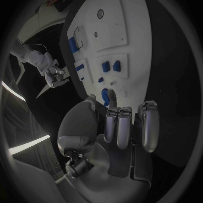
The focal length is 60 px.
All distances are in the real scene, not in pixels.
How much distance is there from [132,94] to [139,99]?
2.3 cm

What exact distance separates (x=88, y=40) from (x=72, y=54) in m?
0.21

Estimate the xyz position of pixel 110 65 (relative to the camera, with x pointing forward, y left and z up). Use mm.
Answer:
(154, -23, 83)

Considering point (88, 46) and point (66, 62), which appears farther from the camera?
point (66, 62)

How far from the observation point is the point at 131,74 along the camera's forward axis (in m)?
0.13

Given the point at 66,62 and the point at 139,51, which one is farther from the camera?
the point at 66,62

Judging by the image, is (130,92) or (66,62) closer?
(130,92)

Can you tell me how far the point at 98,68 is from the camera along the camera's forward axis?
0.641 ft

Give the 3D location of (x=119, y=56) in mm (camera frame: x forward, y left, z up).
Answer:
(121, -41, 87)

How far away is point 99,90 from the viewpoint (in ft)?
0.94

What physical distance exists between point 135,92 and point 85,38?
23.2cm

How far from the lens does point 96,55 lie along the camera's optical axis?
7.08 inches

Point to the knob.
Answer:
[104,96]

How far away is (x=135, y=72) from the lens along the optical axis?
0.12m

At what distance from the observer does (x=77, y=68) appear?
9.31 inches

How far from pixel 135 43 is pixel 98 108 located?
1.223 ft

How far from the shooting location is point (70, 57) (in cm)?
36.6

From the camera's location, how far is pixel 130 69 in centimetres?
12.6
